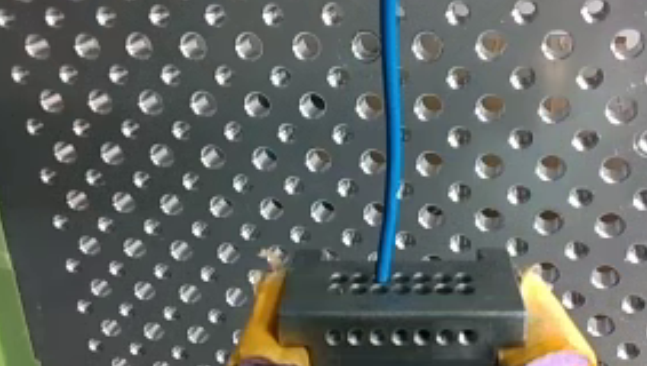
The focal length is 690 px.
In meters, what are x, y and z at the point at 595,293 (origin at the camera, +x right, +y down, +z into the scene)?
(0.096, 0.039, 0.234)

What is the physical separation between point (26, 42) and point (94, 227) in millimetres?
74

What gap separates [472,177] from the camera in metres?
0.230

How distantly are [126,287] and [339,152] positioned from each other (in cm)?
11.5

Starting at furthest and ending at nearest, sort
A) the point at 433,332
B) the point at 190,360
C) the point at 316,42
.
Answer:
the point at 190,360 > the point at 316,42 > the point at 433,332

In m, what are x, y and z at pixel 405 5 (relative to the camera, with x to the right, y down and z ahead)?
(0.026, -0.055, 0.213)

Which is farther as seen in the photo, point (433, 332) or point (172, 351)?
point (172, 351)

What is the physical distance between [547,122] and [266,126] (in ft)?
0.315

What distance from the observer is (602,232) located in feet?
0.743

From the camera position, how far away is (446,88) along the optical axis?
8.67 inches

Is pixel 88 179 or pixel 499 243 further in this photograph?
pixel 88 179

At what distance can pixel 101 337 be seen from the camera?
30.9 centimetres

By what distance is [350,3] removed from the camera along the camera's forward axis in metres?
0.219

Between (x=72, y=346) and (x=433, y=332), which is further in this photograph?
(x=72, y=346)

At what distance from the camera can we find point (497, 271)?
118 millimetres

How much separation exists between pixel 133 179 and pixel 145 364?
3.55 inches

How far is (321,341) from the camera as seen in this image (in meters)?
0.114

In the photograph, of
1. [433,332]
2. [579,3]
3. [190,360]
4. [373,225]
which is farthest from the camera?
[190,360]

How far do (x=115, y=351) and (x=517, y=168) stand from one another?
19.4 centimetres

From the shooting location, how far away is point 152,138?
0.260 m

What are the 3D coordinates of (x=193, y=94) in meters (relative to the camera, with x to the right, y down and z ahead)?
(-0.045, -0.031, 0.247)

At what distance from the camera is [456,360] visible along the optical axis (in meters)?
0.112
